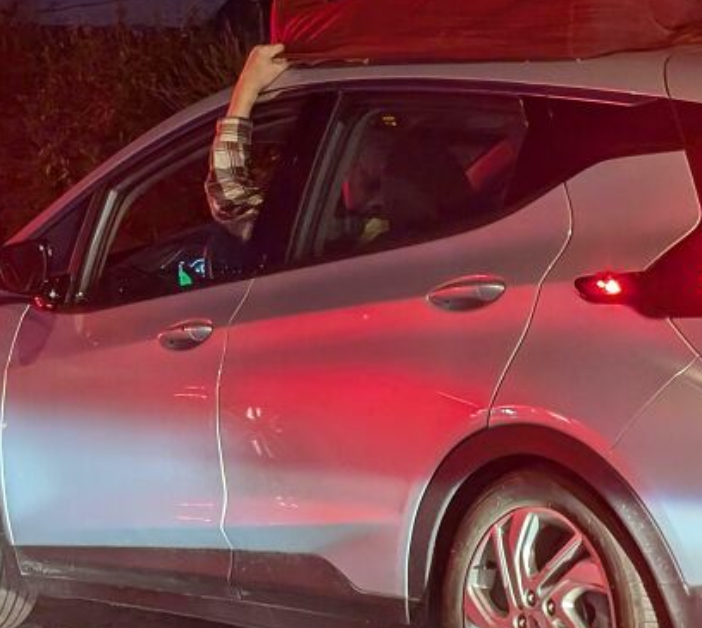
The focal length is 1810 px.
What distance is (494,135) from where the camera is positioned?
4.74 m

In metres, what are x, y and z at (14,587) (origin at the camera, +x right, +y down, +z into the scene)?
(-1.11, 0.90, 5.96)

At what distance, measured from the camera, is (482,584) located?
4417mm

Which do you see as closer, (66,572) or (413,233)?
(413,233)

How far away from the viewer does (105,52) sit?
567 inches

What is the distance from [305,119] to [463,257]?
2.88 feet

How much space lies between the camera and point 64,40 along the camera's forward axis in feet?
50.9

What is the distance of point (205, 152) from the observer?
17.8ft

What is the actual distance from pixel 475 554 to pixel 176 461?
114cm

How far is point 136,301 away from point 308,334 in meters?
0.86

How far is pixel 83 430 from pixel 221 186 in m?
0.91

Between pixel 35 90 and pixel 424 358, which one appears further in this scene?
pixel 35 90

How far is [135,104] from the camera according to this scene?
14157mm

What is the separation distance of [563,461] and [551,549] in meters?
0.33

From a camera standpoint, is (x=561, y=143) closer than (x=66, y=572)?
Yes

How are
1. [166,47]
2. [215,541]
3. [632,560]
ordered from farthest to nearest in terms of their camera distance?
[166,47]
[215,541]
[632,560]

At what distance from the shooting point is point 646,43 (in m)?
4.51

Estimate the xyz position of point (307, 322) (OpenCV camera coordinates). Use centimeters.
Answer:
(-11, 2, 474)

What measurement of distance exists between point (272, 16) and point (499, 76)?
117 centimetres

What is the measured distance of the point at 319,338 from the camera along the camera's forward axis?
15.4ft

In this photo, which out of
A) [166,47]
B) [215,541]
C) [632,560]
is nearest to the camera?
[632,560]

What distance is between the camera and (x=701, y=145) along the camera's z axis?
4.06 metres

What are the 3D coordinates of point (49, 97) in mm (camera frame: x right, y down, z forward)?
(-2462, -1768, 14757)
